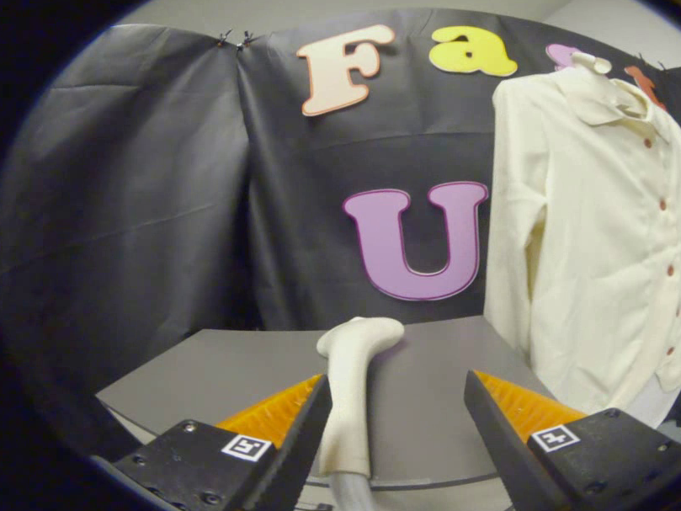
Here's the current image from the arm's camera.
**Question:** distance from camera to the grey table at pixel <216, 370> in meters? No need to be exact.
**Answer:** 0.33 m.

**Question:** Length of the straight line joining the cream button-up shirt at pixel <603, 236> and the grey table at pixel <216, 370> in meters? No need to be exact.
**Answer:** 0.53 m.

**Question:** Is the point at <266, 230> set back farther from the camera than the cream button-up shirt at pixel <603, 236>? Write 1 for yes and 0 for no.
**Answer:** 1

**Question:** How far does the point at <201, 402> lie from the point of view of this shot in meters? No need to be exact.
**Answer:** 0.25 m.

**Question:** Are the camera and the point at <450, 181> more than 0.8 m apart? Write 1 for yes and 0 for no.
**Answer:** 0

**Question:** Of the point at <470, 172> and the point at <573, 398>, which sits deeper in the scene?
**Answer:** The point at <470, 172>.

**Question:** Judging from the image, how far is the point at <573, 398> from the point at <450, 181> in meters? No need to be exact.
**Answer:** 0.55 m.

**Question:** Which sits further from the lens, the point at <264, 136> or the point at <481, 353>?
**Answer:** The point at <264, 136>.

